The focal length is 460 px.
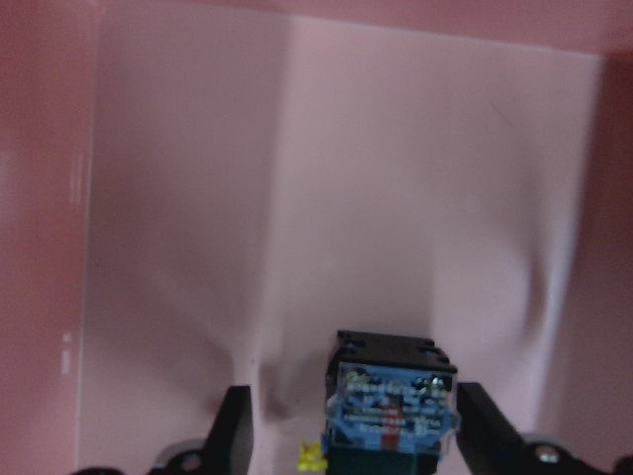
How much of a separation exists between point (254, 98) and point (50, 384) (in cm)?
11.3

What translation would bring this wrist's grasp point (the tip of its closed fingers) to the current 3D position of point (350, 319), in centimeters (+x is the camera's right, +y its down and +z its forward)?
(-0.1, -3.1, -0.7)

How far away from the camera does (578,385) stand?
15.7 centimetres

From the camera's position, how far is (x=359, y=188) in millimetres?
148

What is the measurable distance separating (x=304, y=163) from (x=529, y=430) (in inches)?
4.72

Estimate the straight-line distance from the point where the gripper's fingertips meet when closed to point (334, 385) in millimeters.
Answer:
35

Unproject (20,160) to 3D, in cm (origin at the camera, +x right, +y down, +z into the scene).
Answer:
(-8.1, -2.1, 12.5)

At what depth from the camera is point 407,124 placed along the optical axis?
146 millimetres

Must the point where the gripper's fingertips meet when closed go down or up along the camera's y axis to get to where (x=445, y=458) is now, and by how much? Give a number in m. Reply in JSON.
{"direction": "down", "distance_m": 0.019}

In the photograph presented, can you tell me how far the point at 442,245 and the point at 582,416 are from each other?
7.8cm

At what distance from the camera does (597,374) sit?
0.156 m

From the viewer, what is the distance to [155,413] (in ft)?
0.518

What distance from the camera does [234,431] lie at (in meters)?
0.120

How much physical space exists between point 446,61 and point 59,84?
11.7 centimetres

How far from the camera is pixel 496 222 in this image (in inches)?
5.88

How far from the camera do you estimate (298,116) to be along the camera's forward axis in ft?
0.477

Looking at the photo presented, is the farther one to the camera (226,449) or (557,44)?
(557,44)

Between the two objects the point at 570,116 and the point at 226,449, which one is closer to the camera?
the point at 226,449

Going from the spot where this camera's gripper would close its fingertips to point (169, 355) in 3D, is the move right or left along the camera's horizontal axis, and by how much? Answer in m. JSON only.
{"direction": "left", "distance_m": 0.062}

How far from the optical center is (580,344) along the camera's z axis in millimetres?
155

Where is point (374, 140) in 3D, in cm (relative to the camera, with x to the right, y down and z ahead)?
(1.8, -3.2, 14.6)

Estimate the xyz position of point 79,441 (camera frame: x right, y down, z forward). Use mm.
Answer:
(-83, 71, 160)

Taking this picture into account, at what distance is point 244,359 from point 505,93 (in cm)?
12.1

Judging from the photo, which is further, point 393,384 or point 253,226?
point 253,226

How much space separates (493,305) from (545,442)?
0.050 m
